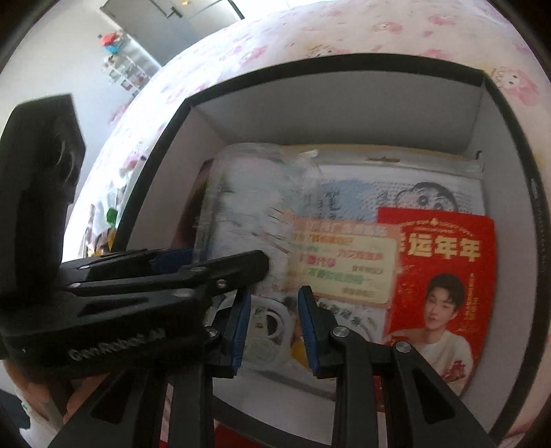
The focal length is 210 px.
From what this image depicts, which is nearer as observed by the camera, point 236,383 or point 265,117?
point 236,383

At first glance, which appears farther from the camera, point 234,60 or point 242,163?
point 234,60

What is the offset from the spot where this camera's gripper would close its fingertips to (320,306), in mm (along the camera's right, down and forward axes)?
(30, 9, 0)

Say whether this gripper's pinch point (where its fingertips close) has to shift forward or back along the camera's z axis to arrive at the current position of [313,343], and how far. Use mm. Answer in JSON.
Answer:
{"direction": "back", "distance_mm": 53}

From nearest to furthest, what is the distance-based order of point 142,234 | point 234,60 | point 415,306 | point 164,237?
point 415,306
point 142,234
point 164,237
point 234,60

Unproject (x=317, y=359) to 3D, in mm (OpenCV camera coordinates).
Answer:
(17, 46, 69)

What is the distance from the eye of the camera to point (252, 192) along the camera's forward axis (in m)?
0.140

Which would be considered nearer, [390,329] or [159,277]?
[159,277]

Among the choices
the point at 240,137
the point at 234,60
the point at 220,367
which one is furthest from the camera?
the point at 234,60

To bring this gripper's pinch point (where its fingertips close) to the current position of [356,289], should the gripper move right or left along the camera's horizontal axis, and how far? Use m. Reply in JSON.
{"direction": "right", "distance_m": 0.051}

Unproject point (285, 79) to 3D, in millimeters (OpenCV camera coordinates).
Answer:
(11, -133, 145)

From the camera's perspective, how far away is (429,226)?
0.110 metres

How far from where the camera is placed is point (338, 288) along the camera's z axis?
0.128 meters

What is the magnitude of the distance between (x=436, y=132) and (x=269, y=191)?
0.162 metres

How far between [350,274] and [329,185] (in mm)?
72

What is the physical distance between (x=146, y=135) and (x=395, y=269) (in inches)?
24.52

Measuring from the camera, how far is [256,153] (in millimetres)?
143

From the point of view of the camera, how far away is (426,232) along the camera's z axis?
11.0 centimetres

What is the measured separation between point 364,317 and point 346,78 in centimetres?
17.3

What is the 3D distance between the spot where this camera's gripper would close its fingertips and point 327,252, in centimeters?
4.5

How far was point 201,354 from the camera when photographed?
6.5cm

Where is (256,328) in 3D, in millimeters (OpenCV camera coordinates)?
(-11, 64, 138)

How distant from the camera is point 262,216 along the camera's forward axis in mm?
136

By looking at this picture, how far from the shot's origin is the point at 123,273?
0.109 metres

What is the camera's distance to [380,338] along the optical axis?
105mm

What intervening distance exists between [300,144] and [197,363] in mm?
202

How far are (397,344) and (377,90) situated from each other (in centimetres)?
17.2
